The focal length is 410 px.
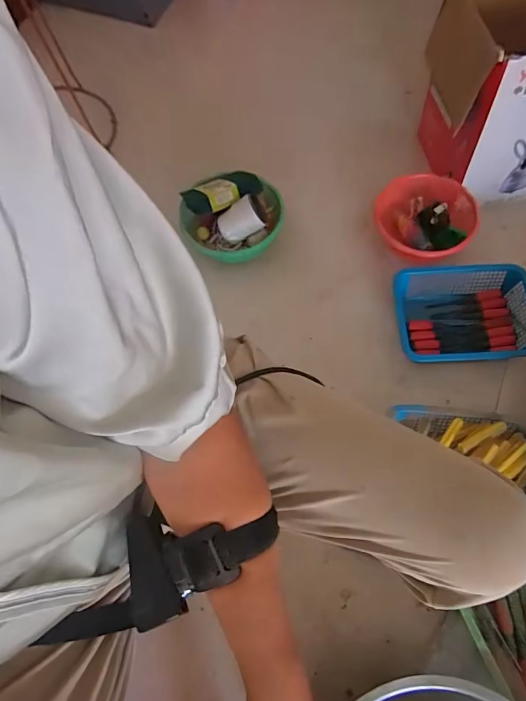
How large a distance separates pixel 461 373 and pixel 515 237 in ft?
1.273

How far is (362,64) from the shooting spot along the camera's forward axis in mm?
1418

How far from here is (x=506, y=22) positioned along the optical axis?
0.972 m

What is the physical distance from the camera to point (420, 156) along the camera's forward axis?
4.096 feet

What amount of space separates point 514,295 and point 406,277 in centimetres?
25.2

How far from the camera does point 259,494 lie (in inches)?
9.93

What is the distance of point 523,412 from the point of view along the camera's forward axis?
30.55 inches

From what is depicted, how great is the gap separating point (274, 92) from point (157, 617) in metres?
1.670

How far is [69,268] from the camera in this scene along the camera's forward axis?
0.152 metres

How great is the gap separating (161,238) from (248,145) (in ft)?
4.980

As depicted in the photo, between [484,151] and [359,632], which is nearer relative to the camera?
[359,632]

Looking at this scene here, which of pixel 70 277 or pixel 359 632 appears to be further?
pixel 359 632

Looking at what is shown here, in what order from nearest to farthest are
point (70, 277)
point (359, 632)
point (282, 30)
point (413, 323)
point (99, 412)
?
point (70, 277) → point (99, 412) → point (359, 632) → point (413, 323) → point (282, 30)

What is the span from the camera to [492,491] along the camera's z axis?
263 millimetres

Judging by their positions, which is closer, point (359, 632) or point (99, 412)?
point (99, 412)

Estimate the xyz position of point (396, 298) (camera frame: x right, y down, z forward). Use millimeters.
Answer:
(301, -94, 887)

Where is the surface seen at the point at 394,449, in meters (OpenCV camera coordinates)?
(0.109, 0.085, 0.306)

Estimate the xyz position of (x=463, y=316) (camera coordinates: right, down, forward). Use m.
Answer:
(0.459, -0.058, 0.884)

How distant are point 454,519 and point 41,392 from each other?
26.0cm

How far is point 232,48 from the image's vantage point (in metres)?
1.650

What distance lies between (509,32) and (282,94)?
29.99 inches

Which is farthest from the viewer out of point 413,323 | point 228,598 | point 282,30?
point 282,30

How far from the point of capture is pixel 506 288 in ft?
2.864
